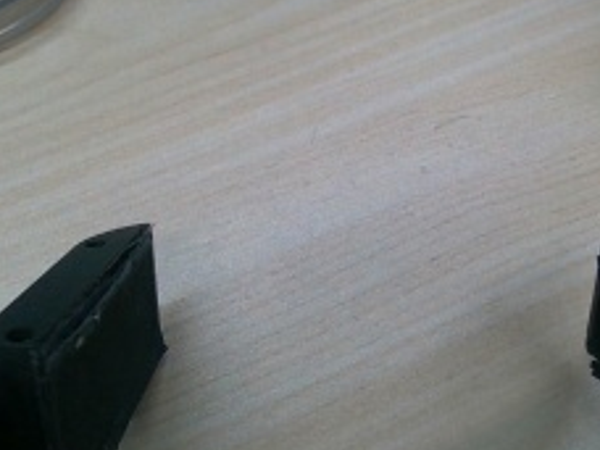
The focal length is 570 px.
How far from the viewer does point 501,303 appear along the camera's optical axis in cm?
10.8

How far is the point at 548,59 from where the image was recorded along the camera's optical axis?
140 millimetres

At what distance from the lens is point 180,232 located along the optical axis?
0.114 m

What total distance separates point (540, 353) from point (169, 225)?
7.5 cm

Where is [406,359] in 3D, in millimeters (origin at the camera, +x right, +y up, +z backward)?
(19, -24, -102)

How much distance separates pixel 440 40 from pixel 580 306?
7.3 centimetres

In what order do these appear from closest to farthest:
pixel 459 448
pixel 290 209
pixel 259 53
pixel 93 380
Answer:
pixel 93 380 → pixel 459 448 → pixel 290 209 → pixel 259 53

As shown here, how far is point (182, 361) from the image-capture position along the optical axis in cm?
10.2

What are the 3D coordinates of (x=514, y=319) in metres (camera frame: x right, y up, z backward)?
(0.041, -0.018, -0.106)

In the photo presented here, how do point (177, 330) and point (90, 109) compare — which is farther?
point (90, 109)

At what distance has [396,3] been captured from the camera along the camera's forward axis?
0.149 metres

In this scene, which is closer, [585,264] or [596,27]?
[585,264]

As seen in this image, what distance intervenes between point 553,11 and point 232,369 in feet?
0.406

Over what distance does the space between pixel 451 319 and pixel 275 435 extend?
1.52 inches

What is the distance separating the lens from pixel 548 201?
0.393 ft

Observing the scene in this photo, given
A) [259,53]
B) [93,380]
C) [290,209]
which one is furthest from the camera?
[259,53]

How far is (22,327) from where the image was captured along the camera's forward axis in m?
0.063

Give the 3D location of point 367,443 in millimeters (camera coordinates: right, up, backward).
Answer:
(11, -37, -95)

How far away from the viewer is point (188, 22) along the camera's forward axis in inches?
5.65

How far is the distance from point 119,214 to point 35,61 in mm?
48

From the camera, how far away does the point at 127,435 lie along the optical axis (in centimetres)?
9.5
